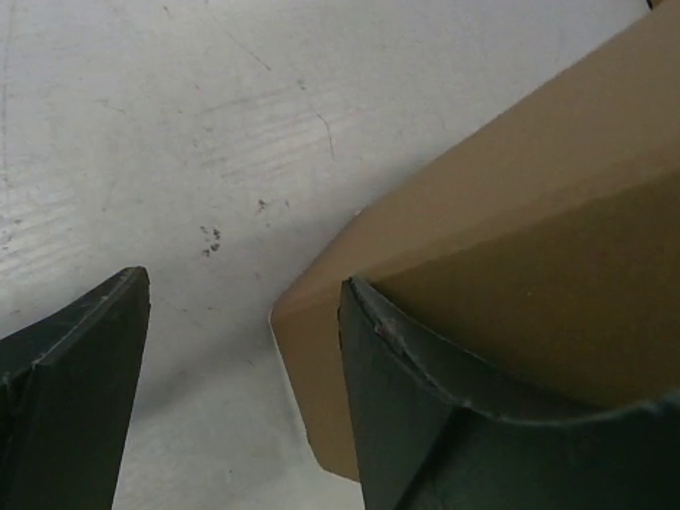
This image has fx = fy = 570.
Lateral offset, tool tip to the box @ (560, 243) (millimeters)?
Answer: right: 57 millimetres
